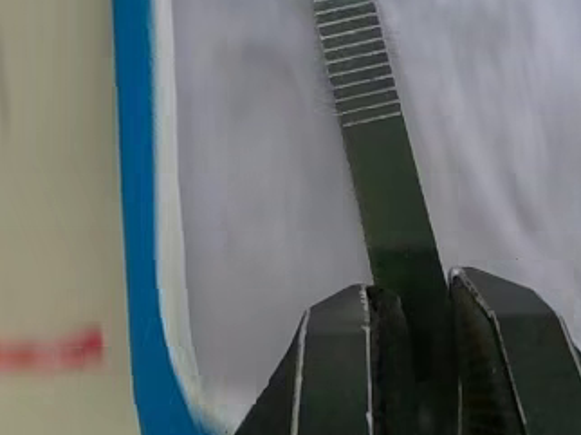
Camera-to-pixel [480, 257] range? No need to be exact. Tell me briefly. 5 inches.
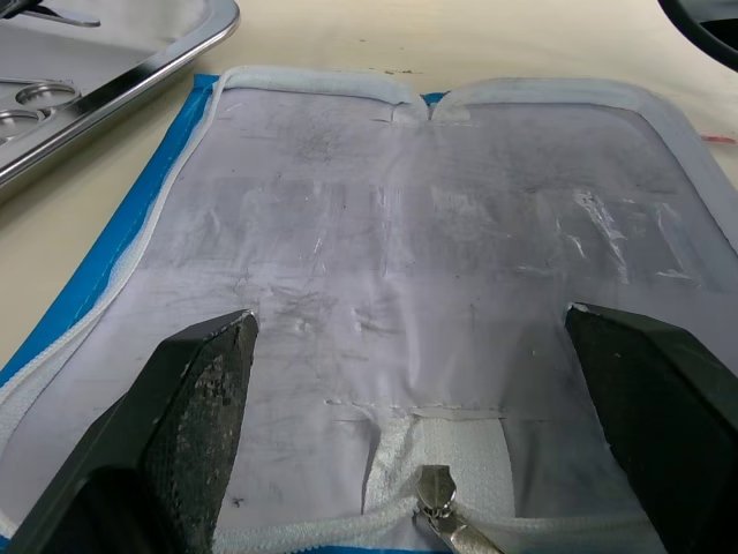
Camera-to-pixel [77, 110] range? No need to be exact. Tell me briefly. 6 inches.
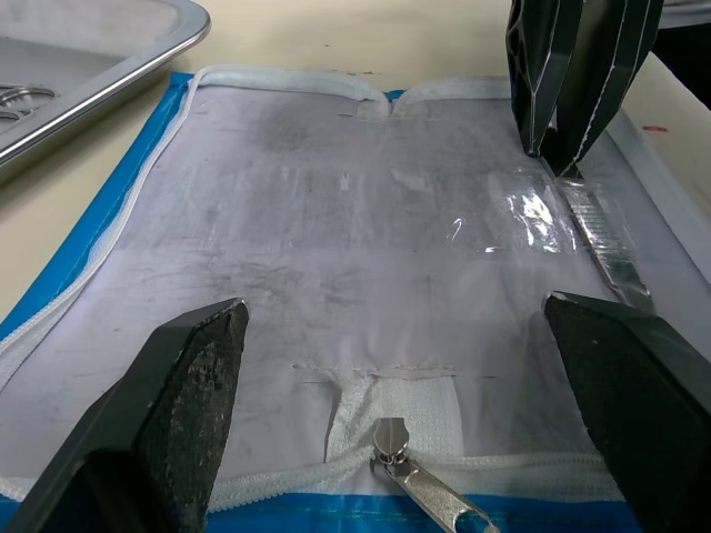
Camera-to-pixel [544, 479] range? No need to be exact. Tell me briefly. 3 inches.
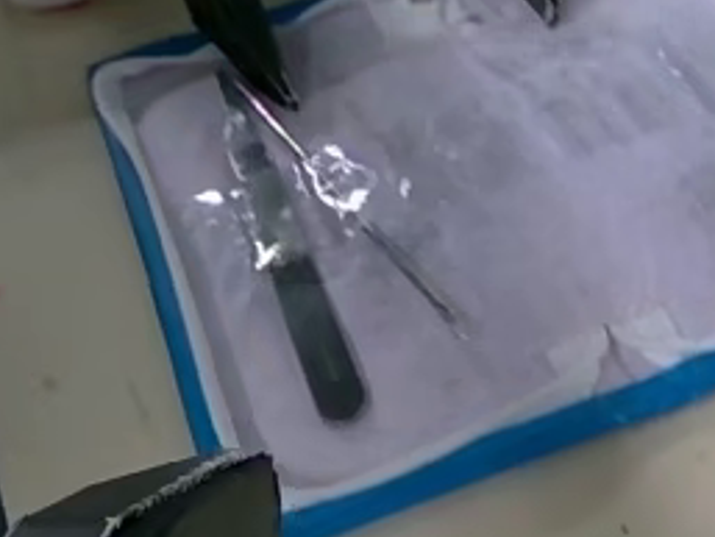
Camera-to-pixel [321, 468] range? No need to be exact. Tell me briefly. 9 inches.
